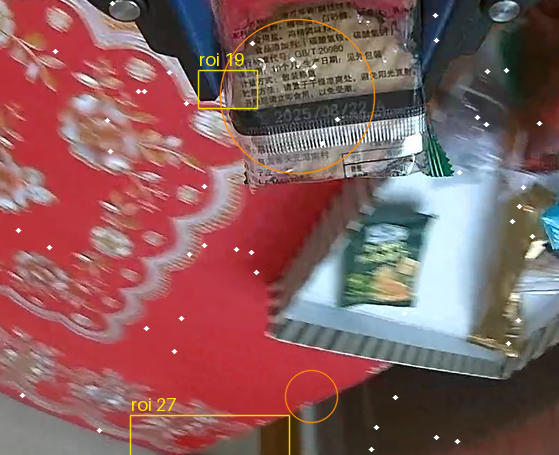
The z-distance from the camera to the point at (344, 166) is 11.4 centimetres.
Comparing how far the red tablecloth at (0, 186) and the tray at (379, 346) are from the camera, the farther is the tray.
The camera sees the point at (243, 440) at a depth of 71.3 centimetres.
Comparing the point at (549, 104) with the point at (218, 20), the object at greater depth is the point at (549, 104).
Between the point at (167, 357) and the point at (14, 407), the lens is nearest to the point at (167, 357).
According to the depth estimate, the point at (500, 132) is 16.2 centimetres from the camera.
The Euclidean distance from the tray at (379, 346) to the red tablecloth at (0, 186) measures 27.9 centimetres.
